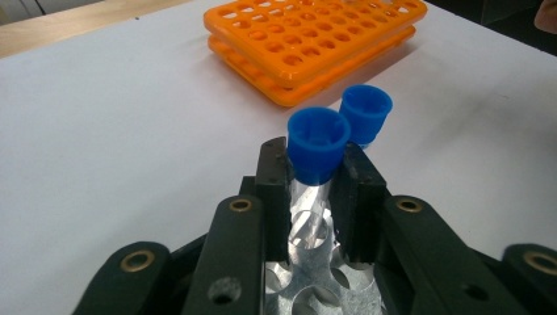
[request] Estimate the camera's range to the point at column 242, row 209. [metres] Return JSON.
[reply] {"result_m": 0.071}
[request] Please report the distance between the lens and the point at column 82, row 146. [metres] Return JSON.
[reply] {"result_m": 0.221}
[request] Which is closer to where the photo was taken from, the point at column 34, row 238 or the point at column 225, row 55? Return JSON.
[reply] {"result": "point at column 34, row 238"}
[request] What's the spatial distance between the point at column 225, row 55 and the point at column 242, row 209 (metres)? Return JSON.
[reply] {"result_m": 0.242}
